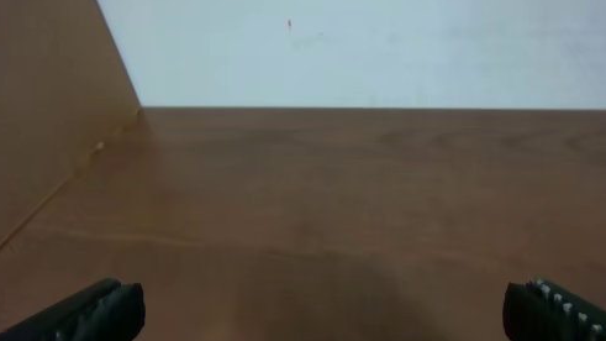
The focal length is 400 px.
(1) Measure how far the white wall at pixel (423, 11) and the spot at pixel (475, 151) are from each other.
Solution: They're about 238 mm apart.
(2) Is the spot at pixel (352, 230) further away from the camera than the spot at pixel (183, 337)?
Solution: Yes.
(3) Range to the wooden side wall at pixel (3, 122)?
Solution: Its depth is about 582 mm.
